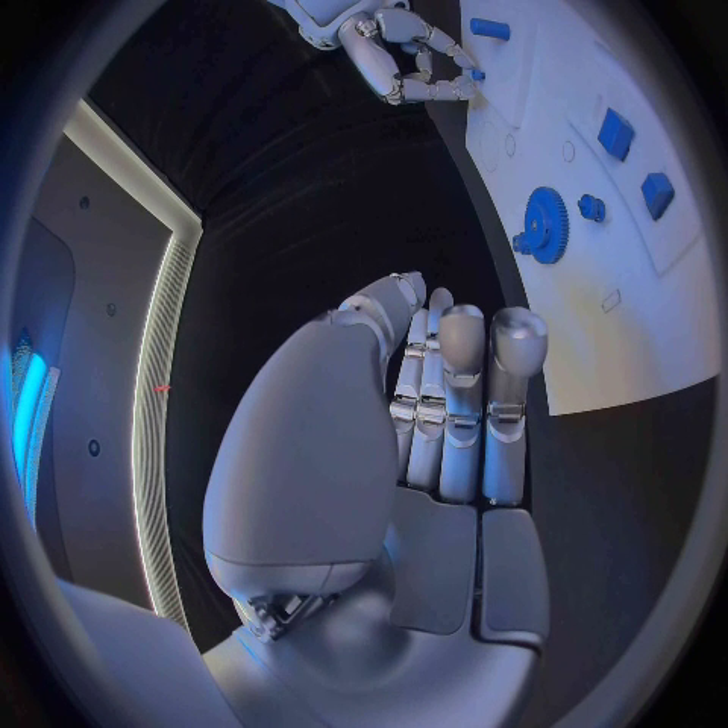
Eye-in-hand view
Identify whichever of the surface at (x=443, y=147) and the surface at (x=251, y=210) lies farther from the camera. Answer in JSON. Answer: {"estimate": "surface at (x=251, y=210)"}
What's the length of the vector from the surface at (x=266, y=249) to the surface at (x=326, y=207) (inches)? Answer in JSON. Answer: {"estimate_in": 14.6}
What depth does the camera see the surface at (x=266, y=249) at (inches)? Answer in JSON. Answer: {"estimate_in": 36.7}
